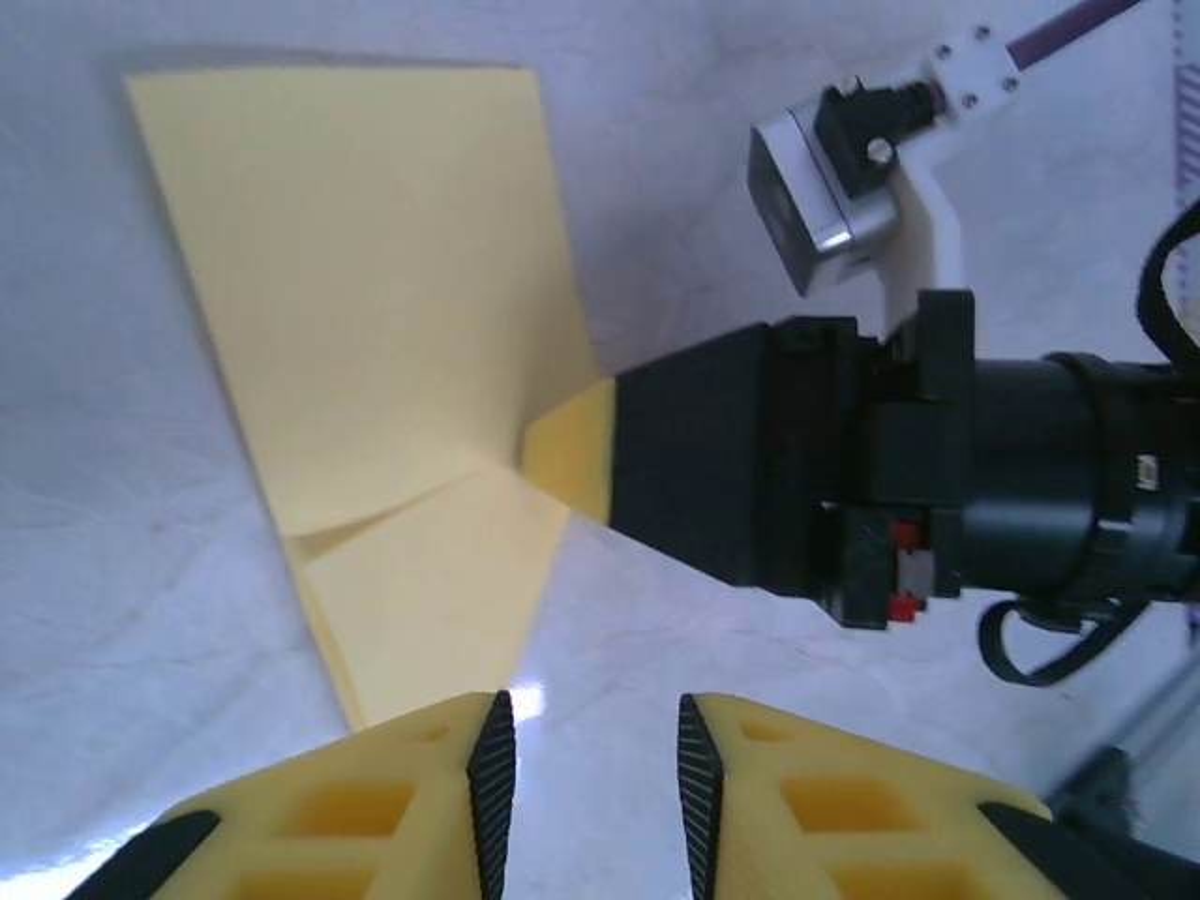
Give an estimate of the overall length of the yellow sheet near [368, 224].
The longest side of the yellow sheet near [368, 224] is approximately 16 centimeters.

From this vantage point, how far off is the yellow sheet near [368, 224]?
The depth of the yellow sheet near [368, 224] is 18 centimeters.

